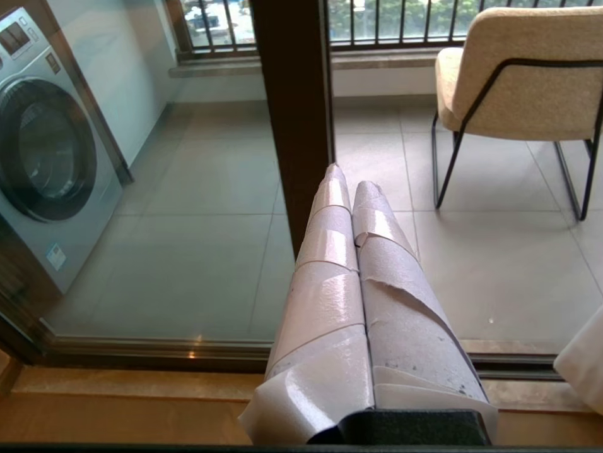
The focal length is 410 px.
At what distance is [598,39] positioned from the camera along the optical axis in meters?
1.091

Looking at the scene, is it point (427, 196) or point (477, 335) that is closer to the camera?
point (477, 335)

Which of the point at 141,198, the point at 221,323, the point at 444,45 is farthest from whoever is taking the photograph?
the point at 444,45

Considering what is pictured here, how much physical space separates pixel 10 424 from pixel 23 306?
34.8cm

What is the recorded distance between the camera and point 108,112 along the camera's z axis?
2.219ft

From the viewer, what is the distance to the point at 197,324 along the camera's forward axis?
44.01 inches

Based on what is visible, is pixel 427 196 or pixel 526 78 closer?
pixel 526 78

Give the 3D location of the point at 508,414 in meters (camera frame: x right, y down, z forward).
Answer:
(0.568, 0.516, 1.088)

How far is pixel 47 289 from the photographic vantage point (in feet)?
3.504

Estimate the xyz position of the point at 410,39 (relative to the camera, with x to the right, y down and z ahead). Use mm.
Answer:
(576, -976, 2150)

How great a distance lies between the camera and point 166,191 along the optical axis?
2.536ft

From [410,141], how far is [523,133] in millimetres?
681

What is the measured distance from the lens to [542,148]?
193.2 centimetres

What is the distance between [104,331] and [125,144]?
2.446ft

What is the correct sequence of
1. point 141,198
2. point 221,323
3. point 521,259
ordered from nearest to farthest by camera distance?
point 141,198 < point 221,323 < point 521,259

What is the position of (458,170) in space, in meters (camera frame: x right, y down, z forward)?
(0.715, -0.252, 1.852)

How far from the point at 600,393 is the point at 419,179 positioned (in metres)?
1.082

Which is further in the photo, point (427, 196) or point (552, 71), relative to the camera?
point (427, 196)

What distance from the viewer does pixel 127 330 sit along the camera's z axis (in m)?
1.205

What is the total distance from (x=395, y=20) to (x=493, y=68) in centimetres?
102.7

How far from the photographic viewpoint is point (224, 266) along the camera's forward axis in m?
0.907

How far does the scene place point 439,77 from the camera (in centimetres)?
167.5

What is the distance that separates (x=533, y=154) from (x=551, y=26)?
0.931 metres
